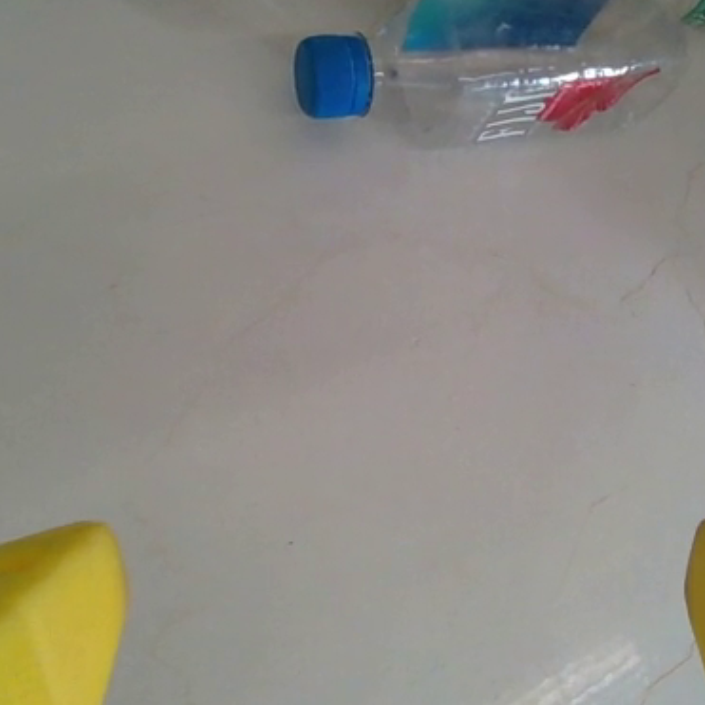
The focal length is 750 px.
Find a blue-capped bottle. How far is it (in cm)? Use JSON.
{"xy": [477, 63], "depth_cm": 27.6}
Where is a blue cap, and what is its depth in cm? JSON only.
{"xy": [335, 69], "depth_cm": 26.8}
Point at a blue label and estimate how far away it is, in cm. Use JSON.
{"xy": [457, 18], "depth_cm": 27.7}
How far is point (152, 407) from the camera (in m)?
0.251
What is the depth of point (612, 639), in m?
0.278
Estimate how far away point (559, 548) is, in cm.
28.2
